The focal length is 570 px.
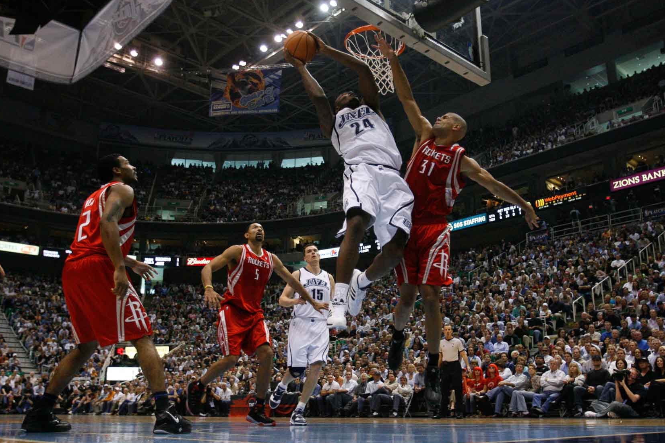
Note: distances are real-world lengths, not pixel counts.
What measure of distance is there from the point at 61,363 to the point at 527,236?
802 inches

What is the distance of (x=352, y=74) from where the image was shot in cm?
2658

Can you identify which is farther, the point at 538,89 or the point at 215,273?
the point at 215,273

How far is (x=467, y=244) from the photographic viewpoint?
1050 inches

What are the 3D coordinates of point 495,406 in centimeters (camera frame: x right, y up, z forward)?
(272, -309, 946)

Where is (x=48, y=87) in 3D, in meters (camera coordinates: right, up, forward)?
(-14.68, 6.90, 29.81)

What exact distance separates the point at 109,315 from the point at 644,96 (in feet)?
73.6

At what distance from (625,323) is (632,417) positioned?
3.66 meters

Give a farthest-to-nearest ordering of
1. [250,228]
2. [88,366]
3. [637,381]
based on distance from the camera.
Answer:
1. [88,366]
2. [637,381]
3. [250,228]

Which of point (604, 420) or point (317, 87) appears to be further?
point (604, 420)

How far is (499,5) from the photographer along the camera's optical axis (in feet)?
74.0

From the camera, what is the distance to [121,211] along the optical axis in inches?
145

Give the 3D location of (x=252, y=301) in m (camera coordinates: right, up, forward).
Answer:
(-0.79, -0.79, 5.61)

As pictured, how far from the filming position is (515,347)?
1067cm

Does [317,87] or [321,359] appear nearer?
[317,87]

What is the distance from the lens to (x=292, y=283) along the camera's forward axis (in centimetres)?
568

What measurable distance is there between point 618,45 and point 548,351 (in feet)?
61.8

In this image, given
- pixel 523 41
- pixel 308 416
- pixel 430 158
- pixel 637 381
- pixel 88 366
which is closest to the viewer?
pixel 430 158

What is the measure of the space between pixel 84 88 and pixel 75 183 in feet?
16.5

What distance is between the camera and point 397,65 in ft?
14.4

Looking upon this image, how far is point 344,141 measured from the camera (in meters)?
4.17

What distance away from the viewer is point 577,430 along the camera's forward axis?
3808mm

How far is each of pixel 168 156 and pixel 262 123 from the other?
607cm
